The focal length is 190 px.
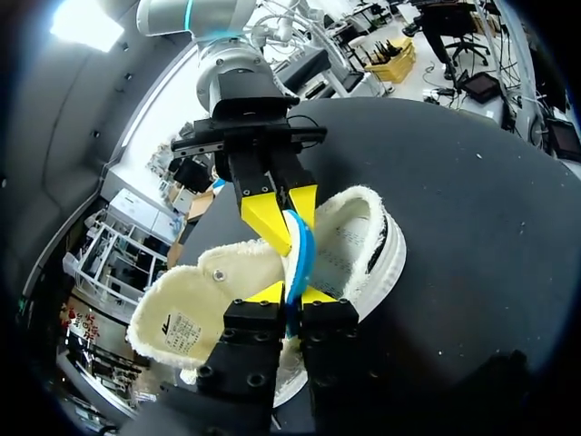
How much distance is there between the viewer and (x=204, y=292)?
0.115m

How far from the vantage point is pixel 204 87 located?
0.173 meters

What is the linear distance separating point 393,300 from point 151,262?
12.251 feet

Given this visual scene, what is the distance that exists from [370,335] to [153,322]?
0.492 feet

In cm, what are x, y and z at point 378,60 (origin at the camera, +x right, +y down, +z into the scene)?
(90.2, -160.8, 138.7)

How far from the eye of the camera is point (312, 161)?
28.2cm

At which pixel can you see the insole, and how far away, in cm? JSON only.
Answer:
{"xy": [300, 250], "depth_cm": 9.7}

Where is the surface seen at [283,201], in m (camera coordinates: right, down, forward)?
(-0.006, -0.008, 0.133)

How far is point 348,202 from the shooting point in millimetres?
141

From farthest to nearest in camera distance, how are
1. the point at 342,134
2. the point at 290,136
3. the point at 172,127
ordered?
the point at 172,127
the point at 342,134
the point at 290,136

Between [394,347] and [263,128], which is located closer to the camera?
[394,347]

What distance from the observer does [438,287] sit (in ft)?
0.319

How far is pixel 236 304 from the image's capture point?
0.080 metres

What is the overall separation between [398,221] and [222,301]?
6.02 inches

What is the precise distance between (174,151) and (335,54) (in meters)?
1.892

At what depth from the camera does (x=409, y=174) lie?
0.156m

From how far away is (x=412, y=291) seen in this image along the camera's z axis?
110 mm

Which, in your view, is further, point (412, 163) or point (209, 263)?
point (412, 163)

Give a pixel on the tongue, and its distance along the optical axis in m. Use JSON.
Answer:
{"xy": [195, 309], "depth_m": 0.109}
